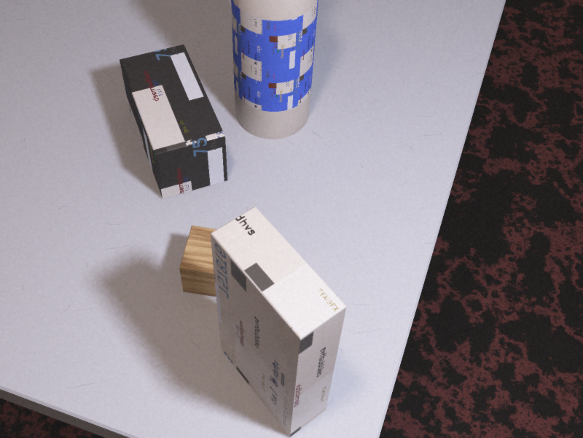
Checking: how far is the spot at pixel (310, 290) from my camera right now?
A. 21.1 centimeters
B. 98.6 centimeters
C. 45.7 centimeters
C. 45.7 centimeters
Checking: how far is the box seen at (275, 319) from my camera right now?
A. 45.8 centimeters
B. 22.2 centimeters
C. 5.3 centimeters
D. 10.8 centimeters
A. 45.8 centimeters
Checking: how far is the spot at pixel (275, 135) from my camera right now?
A. 16.3 centimeters
B. 34.9 centimeters
C. 74.7 centimeters
C. 74.7 centimeters
Checking: how far is the spot at pixel (560, 313) from my camera right now?
A. 230.9 centimeters
B. 163.1 centimeters
B. 163.1 centimeters
Checking: how far is the spot at pixel (487, 325) from my camera right now?
A. 353.3 centimeters
B. 160.8 centimeters
B. 160.8 centimeters
Checking: how far is the spot at pixel (495, 2) from my camera right now?
A. 369.3 centimeters
B. 88.5 centimeters
C. 229.4 centimeters
D. 142.5 centimeters
B. 88.5 centimeters
How far from the camera would you say the spot at pixel (95, 32) is?
A. 525.2 centimeters
B. 284.0 centimeters
C. 153.6 centimeters
D. 83.1 centimeters
D. 83.1 centimeters
how about the spot at pixel (286, 147), is it farther than 200 centimeters from the camera
A. Yes
B. No
B. No
